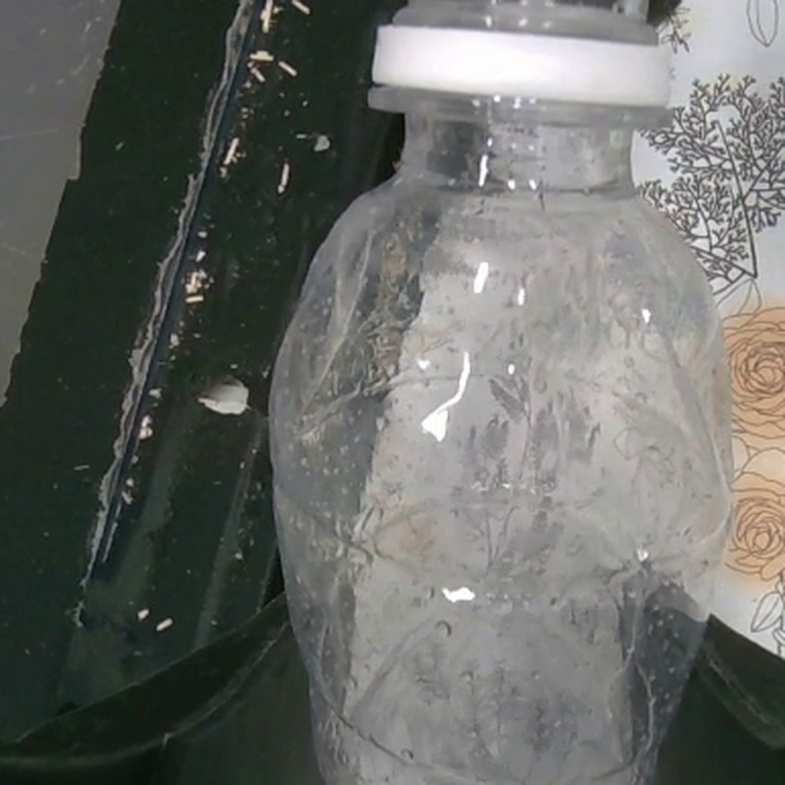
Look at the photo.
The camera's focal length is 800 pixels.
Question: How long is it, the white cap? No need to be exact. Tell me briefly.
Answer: Roughly 0.03 meters.

